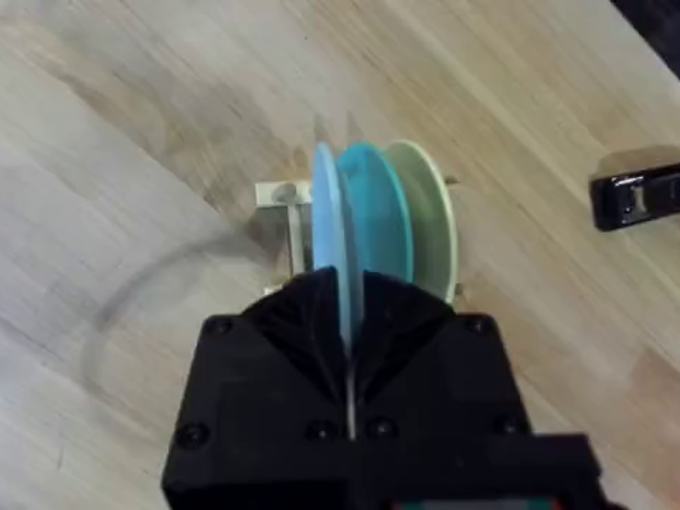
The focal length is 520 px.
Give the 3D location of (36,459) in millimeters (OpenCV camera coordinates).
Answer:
(-186, 126, 321)

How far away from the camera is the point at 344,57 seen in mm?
351

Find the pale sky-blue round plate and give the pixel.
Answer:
(327, 233)

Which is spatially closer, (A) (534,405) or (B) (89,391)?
(B) (89,391)

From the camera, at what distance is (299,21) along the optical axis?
1.123 feet

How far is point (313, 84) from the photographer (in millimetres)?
347

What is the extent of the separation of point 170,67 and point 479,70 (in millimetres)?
214

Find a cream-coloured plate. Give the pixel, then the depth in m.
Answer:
(431,213), 0.257 m

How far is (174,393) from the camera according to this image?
0.338m

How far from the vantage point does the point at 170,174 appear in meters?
0.329

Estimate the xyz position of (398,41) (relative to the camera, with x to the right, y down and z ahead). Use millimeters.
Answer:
(41, -149, 359)

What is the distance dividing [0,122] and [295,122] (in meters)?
0.175

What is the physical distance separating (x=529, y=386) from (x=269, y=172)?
0.253 metres

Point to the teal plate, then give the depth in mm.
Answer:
[376, 213], 268 mm

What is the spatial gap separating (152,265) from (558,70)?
326mm

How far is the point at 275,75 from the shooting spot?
1.118 ft

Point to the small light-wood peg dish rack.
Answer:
(289, 213)

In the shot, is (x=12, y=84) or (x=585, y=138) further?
(x=585, y=138)

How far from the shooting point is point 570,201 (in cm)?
39.8

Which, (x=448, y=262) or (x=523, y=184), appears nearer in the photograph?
(x=448, y=262)

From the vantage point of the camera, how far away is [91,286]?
32.2cm
